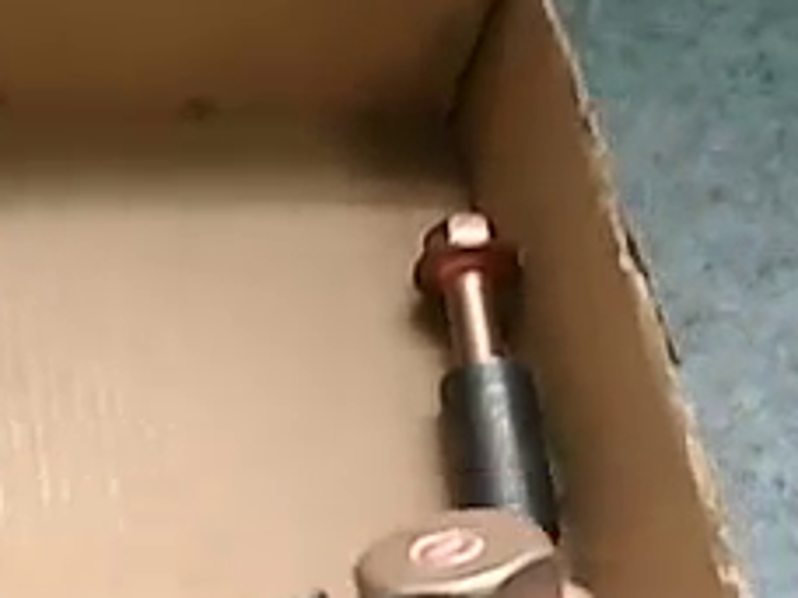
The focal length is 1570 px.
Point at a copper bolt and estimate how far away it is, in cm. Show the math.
Position in the image: (470, 271)
Edges: (451, 343), (478, 216)
Size in pixels = √((478 - 451)² + (343 - 216)²) = 130 px
Physical size ≈ 2.5 cm
Depth = focal length × physical size / size in pixels = 1570 × 2.5 / 130 = 30.2 cm
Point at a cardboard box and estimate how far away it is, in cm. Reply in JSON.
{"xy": [33, 358], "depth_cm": 28.1}
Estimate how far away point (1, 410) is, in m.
0.275
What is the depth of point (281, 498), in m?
0.281
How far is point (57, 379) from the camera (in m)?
0.281
